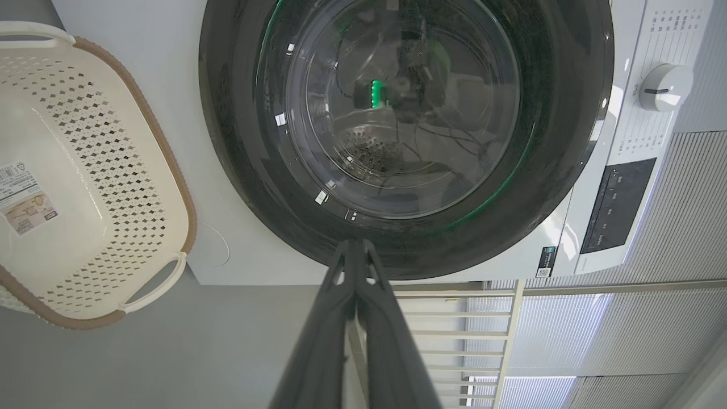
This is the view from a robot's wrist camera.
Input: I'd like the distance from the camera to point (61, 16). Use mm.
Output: 334
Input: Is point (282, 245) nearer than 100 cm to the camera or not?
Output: Yes
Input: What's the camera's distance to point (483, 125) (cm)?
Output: 34.4
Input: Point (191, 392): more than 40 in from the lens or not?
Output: No
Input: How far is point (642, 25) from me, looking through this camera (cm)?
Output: 25.3
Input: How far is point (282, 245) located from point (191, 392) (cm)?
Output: 37.1
